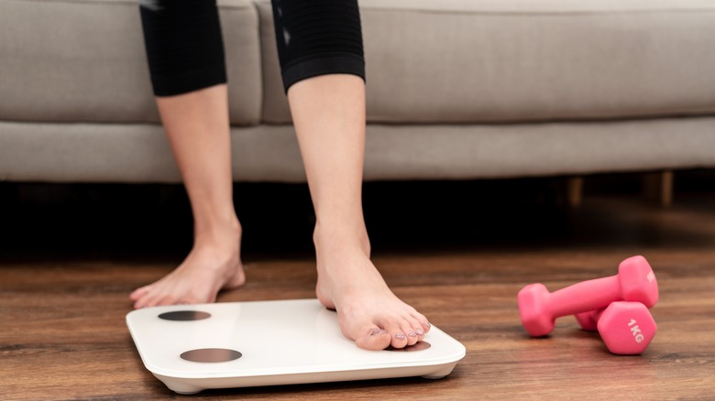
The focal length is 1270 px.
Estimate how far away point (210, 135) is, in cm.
161.4
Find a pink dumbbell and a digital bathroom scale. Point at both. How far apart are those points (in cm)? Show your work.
Pink dumbbell: pixel (587, 295), depth ≈ 129.2 cm
Digital bathroom scale: pixel (269, 346), depth ≈ 121.6 cm
Gap in the image plane ≈ 32.1 cm
Depth gap = 129.2 − 121.6 = 7.6 cm
Total distance = √(gap in the image plane² + depth gap²) = √(32.1² + 7.6²) = 33.0 cm
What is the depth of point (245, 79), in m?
1.765
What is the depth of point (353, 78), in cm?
135.2
